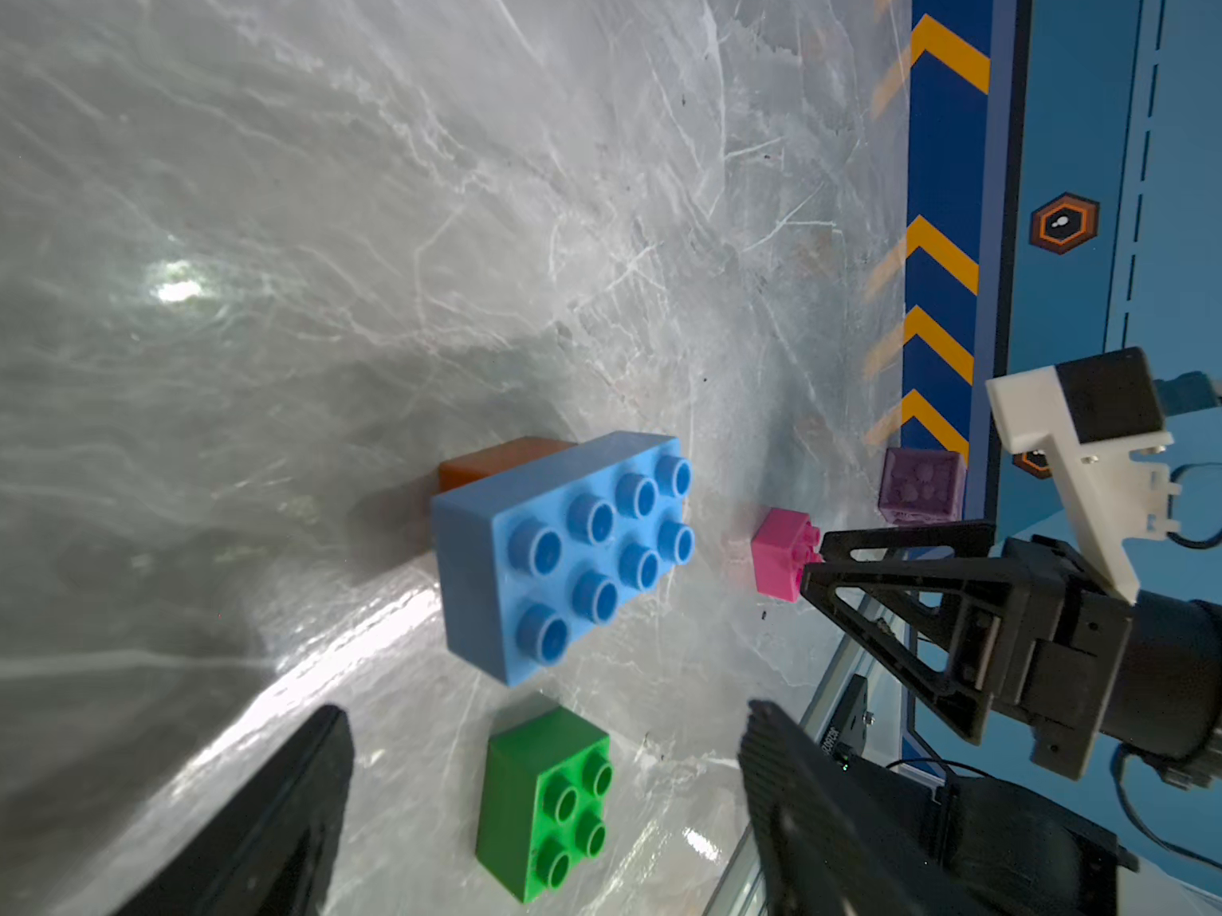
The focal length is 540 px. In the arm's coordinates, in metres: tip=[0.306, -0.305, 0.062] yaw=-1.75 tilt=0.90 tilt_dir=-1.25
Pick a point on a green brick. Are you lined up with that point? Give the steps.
Green brick: at (544, 801)
Where the gripper would land if lowered vertically: (403, 647)
Offset right in the picture ≈ 0.029 m
Offset up in the picture ≈ -0.043 m
Picture right, in the arm's axes = (cos(yaw), sin(yaw)) = (cos(-1.75), sin(-1.75)) = (-0.178, -0.984)
Picture up, in the arm's axes = (-sin(yaw), cos(yaw)) = (0.984, -0.178)
Move = offset right × picture right + offset up × picture up = 0.029 × (-0.178, -0.984) + (-0.043) × (0.984, -0.178) = (-0.047, -0.021) m
Goal = tip + move = (0.306, -0.305) + (-0.047, -0.021) = (0.259, -0.326) m
Length of the move = √((-0.047)² + (-0.021)²) = 0.051 m
Lined up (within 0.02 m)? 0.051 ≥ 0.02, so no
